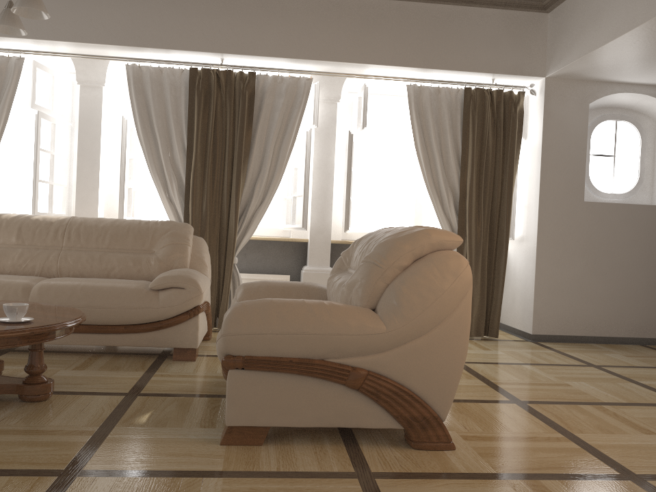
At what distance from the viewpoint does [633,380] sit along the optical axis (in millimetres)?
3930

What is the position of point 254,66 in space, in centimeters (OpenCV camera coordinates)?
(-63, -152, 512)

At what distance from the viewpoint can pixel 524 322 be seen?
5.50 m

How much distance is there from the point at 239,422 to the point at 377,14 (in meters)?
3.90

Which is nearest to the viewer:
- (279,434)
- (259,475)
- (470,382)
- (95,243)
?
(259,475)

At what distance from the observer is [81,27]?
191 inches

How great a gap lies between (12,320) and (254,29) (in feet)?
10.7

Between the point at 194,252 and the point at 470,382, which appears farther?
the point at 194,252

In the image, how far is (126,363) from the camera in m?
3.71

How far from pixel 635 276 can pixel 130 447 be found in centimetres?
471

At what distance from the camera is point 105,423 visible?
254cm

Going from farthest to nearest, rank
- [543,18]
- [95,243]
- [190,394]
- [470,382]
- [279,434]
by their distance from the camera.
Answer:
[543,18] → [95,243] → [470,382] → [190,394] → [279,434]

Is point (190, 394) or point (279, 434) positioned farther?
point (190, 394)

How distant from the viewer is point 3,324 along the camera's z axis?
259 centimetres

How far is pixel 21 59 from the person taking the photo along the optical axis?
4985mm

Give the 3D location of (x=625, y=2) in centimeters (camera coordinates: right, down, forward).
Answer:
(203, -166, 416)

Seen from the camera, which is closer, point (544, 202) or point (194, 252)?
point (194, 252)

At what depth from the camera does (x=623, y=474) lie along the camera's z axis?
7.43 ft

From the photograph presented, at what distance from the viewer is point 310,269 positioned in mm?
5615

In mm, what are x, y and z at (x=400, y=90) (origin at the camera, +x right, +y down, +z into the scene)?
(713, -1529, 5986)

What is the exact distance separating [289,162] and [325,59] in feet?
4.20

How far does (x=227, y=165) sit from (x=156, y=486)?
3.50 meters

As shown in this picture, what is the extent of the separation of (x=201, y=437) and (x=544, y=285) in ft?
12.5
